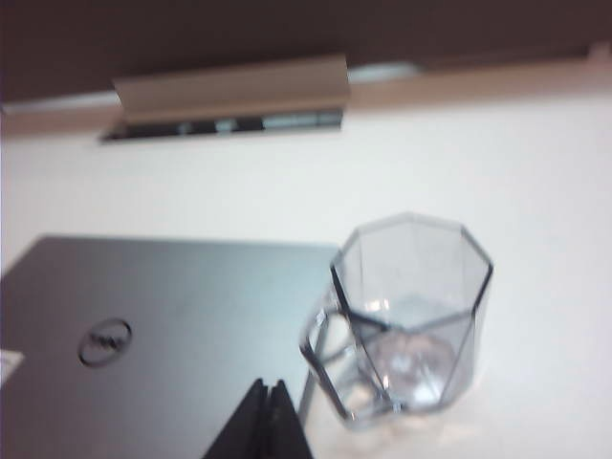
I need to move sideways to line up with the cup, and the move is 4.4cm right.
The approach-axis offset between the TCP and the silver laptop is 16.8cm.
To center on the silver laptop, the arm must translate left.
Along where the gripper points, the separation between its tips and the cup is 8.3cm.
